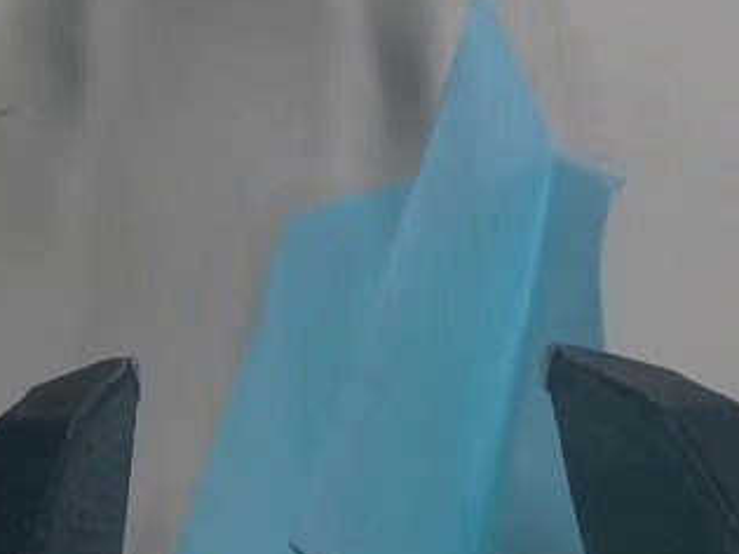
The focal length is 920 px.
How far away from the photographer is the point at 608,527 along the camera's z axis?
3.44 inches

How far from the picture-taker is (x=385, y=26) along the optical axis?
0.732ft

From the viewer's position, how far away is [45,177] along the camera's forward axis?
17.5 cm

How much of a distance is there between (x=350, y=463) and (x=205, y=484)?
0.023 meters

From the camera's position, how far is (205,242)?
17.5 cm

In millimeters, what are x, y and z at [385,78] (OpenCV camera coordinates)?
(3, -45, 213)

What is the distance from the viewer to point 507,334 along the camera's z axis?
0.170 metres

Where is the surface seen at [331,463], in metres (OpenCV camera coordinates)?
(-0.006, 0.029, 0.143)

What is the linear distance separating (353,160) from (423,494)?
7.8 centimetres

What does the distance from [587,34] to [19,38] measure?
13.9 centimetres

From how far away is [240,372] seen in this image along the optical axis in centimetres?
15.8

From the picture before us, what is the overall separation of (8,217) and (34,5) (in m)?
0.059

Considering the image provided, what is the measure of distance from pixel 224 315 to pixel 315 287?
18mm

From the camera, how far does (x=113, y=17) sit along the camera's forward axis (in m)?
0.203

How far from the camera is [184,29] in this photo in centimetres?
20.7

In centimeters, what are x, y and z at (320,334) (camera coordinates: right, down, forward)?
(-0.9, 1.0, 16.4)

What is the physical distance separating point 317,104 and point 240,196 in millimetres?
33

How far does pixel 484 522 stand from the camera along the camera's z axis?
14.7cm
